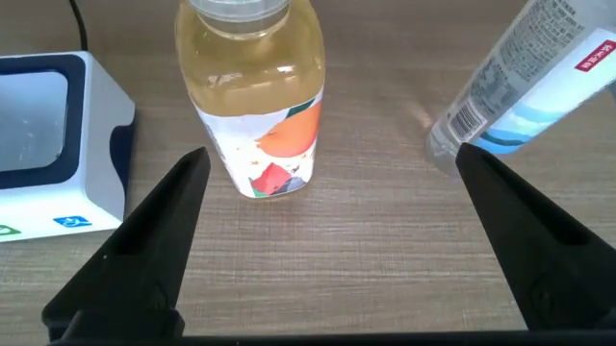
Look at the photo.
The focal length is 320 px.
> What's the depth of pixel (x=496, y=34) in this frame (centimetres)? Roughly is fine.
Around 34 cm.
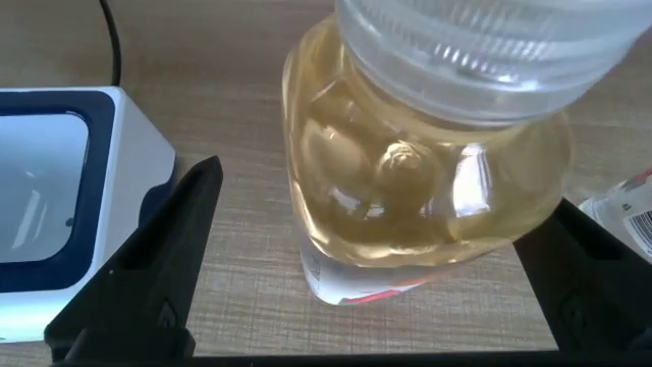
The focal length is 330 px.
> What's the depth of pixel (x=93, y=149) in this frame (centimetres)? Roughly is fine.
Around 15 cm.
